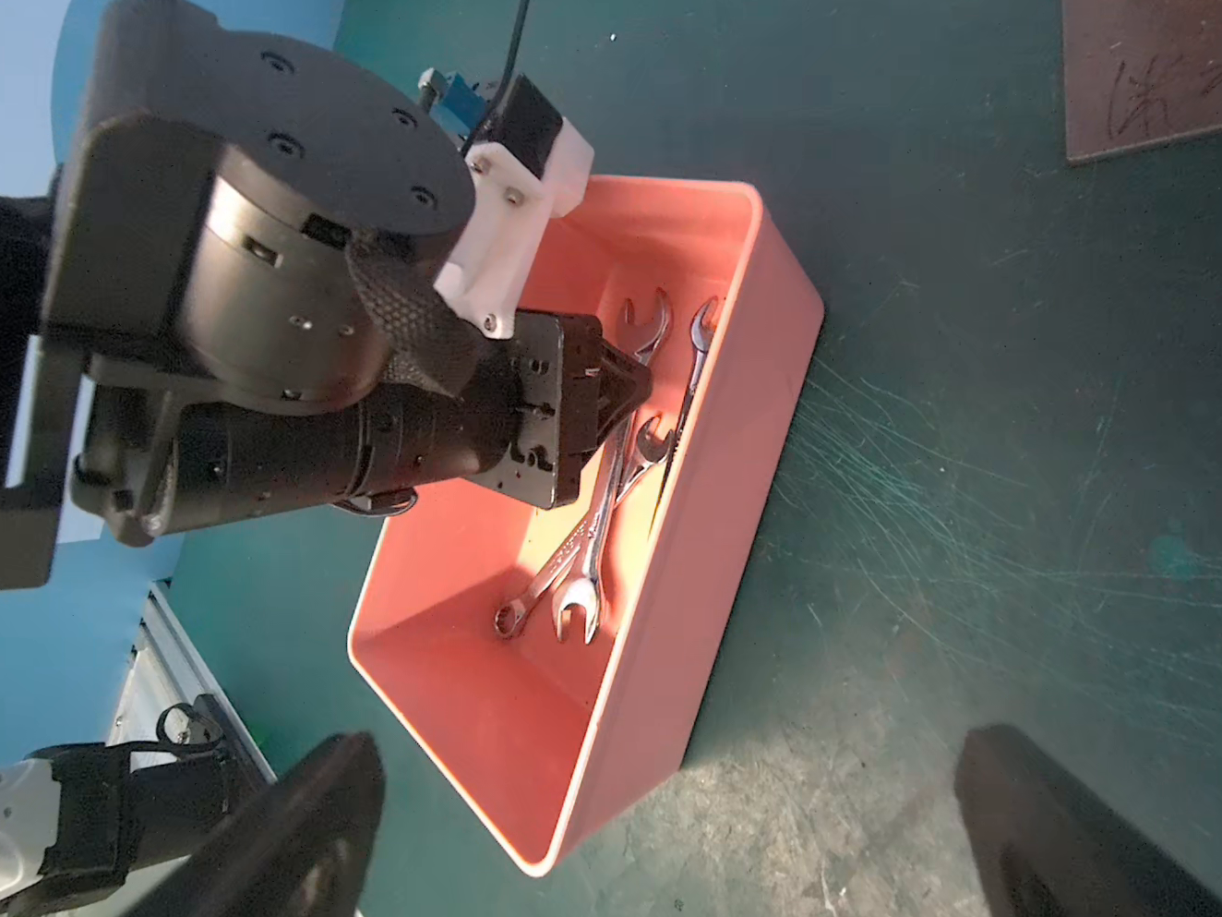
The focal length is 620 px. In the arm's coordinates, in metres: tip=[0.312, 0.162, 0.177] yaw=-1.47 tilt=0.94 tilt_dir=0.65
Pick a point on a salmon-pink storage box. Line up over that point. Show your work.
Salmon-pink storage box: pixel (553, 727)
Where the gripper would land: (918, 704)
Offset right in the picture ≈ -0.160 m
Offset up in the picture ≈ -0.017 m
Picture right, in the arm's axes = (cos(yaw), sin(yaw)) = (cos(-1.47), sin(-1.47)) = (0.101, -0.995)
Picture up, in the arm's axes = (-sin(yaw), cos(yaw)) = (0.995, 0.101)
Move = offset right * picture right + offset up * picture up = -0.160 * (0.101, -0.995) + (-0.017) * (0.995, 0.101) = (-0.033, 0.157) m
Goal = tip + move = (0.312, 0.162) + (-0.033, 0.157) = (0.279, 0.319) m
Distance to move = sqrt((-0.033)^2 + 0.157^2) = 0.160 m
Lined up already (within 0.02 m)? 0.160 >= 0.02, so no
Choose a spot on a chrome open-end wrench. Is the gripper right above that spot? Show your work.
Chrome open-end wrench: pixel (651, 446)
Where the gripper would land: (918, 704)
Offset right in the picture ≈ -0.116 m
Offset up in the picture ≈ 0.108 m
Picture right, in the arm's axes = (cos(yaw), sin(yaw)) = (cos(-1.47), sin(-1.47)) = (0.101, -0.995)
Picture up, in the arm's axes = (-sin(yaw), cos(yaw)) = (0.995, 0.101)
Move = offset right * picture right + offset up * picture up = -0.116 * (0.101, -0.995) + 0.108 * (0.995, 0.101) = (0.096, 0.126) m
Goal = tip + move = (0.312, 0.162) + (0.096, 0.126) = (0.408, 0.288) m
Distance to move = sqrt(0.096^2 + 0.126^2) = 0.158 m
Lined up (within 0.02 m)? 0.158 >= 0.02, so no
